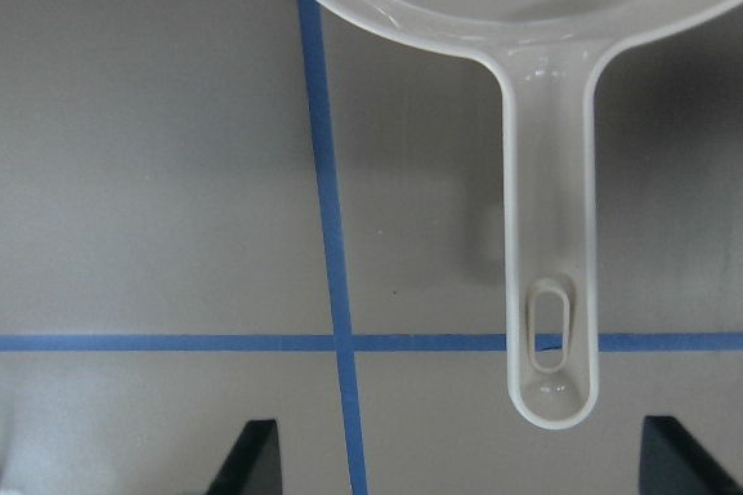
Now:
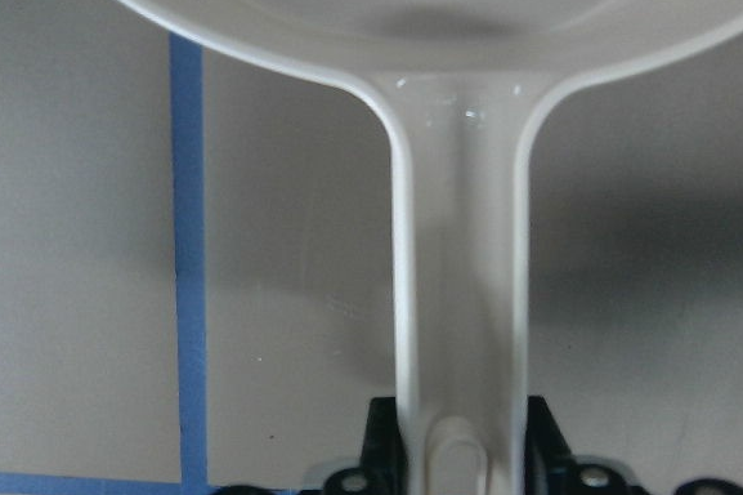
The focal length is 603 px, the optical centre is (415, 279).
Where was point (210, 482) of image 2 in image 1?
[354, 333]
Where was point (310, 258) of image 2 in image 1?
[409, 150]
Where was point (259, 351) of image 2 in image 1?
[379, 226]
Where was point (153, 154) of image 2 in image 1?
[293, 87]
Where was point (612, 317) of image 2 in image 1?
[650, 170]
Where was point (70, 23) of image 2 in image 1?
[232, 3]
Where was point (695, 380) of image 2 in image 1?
[731, 217]
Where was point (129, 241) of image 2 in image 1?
[283, 153]
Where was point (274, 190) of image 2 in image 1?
[378, 101]
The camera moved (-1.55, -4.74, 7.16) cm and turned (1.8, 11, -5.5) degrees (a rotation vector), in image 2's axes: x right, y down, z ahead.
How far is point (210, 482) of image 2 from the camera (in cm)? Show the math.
In image 1: (354, 333)
Lens distortion: small
Corrected for the turn = (354, 333) rotated by (-1.8, -11, 5.5) degrees = (227, 343)
Shift in y = 343 − 482 = -139 px
Pixels from centre = 343 − 279 = 64 px
Depth = (focal length × move down − pixels from centre × move ahead) / shift = (603 × (-4.74) − 64 × 7.16) / (-139) = (-2858.22 − 458.24) / (-139) = -3316.46 / (-139) = 23.9 cm
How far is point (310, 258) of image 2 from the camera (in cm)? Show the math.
In image 1: (409, 150)
Lens distortion: small
Corrected for the turn = (409, 150) rotated by (-1.8, -11, 5.5) degrees = (304, 162)
Shift in y = 162 − 258 = -96 px
Pixels from centre = 162 − 279 = -117 px
Depth = (focal length × move down − pixels from centre × move ahead) / shift = (603 × (-4.74) − (-117) × 7.16) / (-96) = (-2858.22 − (-837.72)) / (-96) = -2020.5 / (-96) = 21.0 cm
